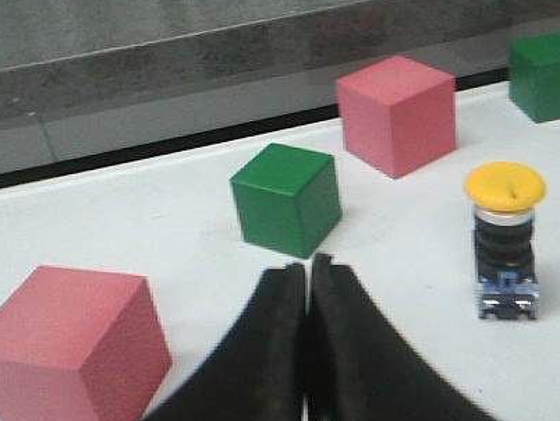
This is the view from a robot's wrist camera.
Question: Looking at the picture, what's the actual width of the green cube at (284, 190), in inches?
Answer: 2.8 inches

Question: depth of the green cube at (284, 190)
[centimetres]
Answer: 39.8 centimetres

